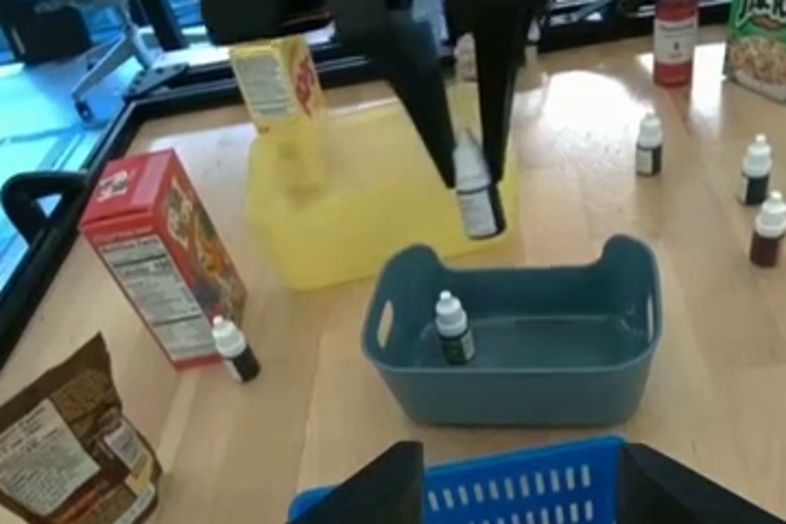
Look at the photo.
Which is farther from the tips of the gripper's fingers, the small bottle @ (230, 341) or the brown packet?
the small bottle
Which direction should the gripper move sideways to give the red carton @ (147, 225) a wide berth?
right
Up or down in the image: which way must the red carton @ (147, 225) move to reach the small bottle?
down
